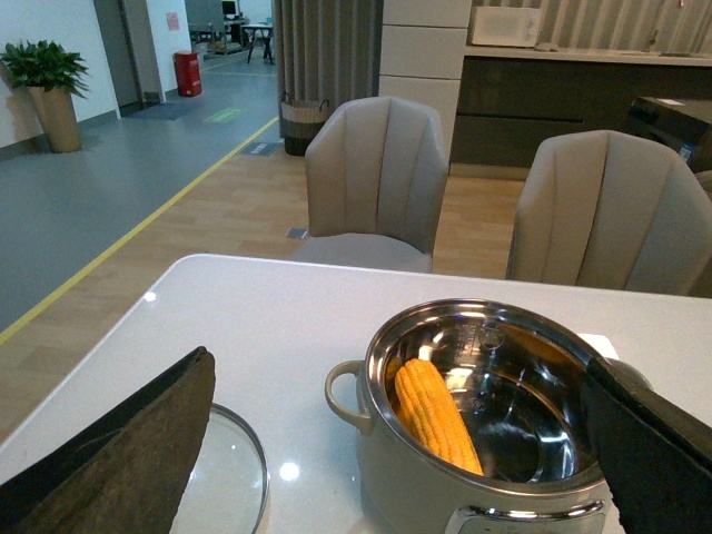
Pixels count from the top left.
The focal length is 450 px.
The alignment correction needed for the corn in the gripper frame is 2.4 inches to the right and 9.4 inches down.
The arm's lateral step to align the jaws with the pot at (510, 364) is 6.3 inches to the right.
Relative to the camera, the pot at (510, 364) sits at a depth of 18.9 inches.
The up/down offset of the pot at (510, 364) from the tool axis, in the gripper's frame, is 10.1 inches down.
